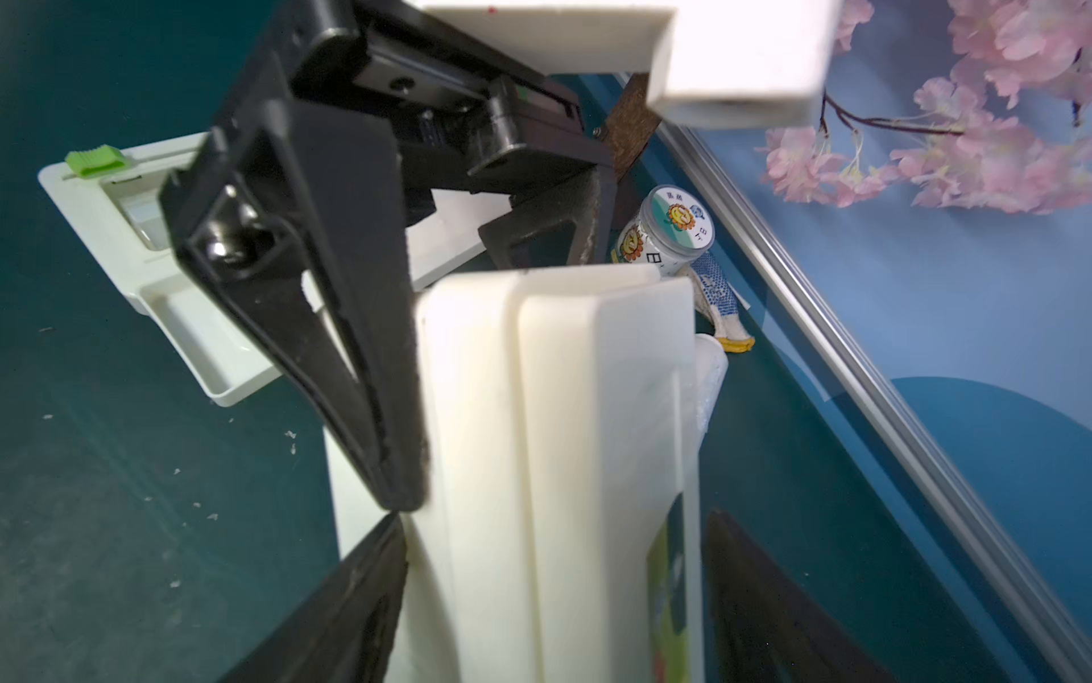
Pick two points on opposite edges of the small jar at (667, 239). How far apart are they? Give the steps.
Actual size ≈ 7.5 cm
Opposite edges: (635, 215), (694, 259)
Size in pixels = sqrt((694 - 635)^2 + (259 - 215)^2) = 74 px
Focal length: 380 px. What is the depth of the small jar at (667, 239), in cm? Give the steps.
Distance from the camera = focal length * actual size / size in pixels = 380 * 7.5 / 74 = 38.5 cm
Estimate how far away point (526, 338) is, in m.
0.07
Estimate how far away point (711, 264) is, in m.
0.49
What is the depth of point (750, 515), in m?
0.39
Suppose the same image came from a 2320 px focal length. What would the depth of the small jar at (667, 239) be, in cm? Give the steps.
Distance from the camera = focal length * actual size / size in pixels = 2320 * 7.5 / 74 = 235.1 cm
